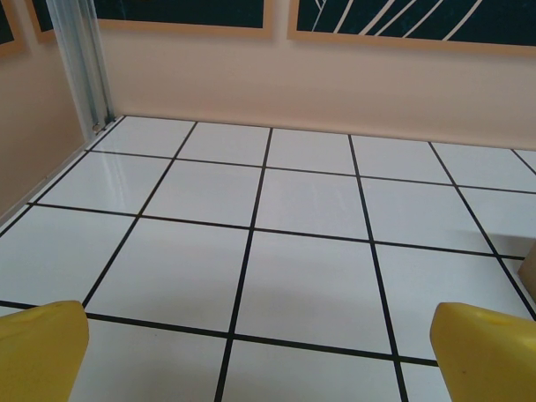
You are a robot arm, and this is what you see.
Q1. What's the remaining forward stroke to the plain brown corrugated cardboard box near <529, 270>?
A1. 13.4 centimeters.

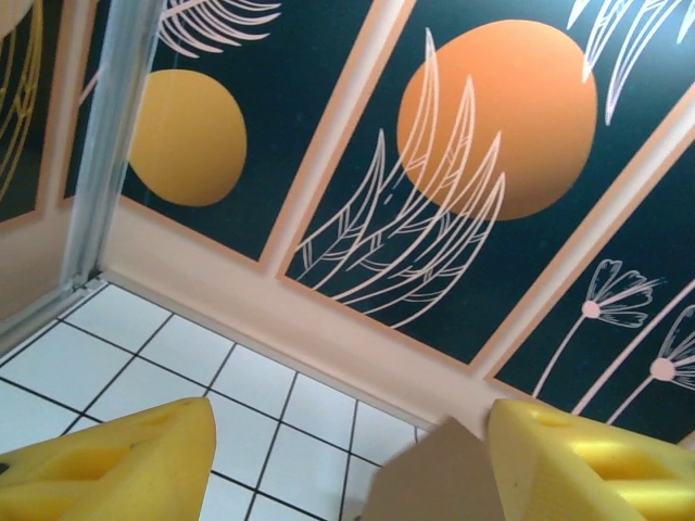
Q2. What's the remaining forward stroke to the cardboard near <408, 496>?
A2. 18.9 centimeters.

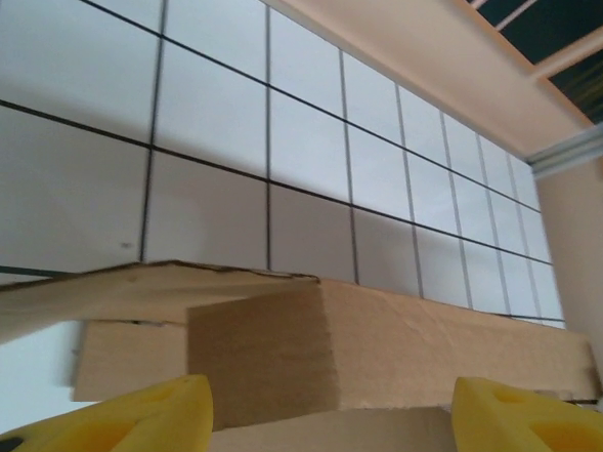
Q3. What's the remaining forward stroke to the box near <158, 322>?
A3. 14.1 centimeters.

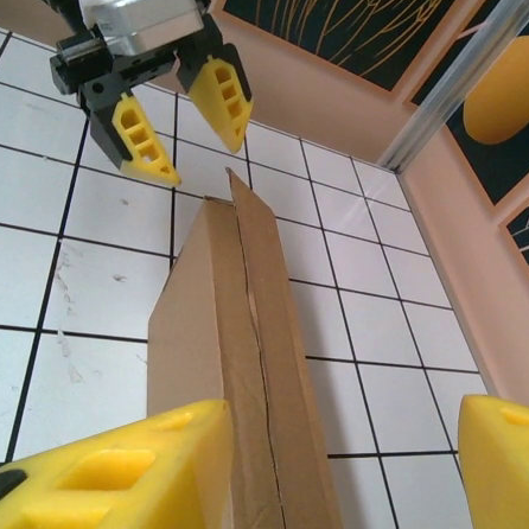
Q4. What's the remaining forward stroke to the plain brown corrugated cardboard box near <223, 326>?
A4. 14.0 centimeters.

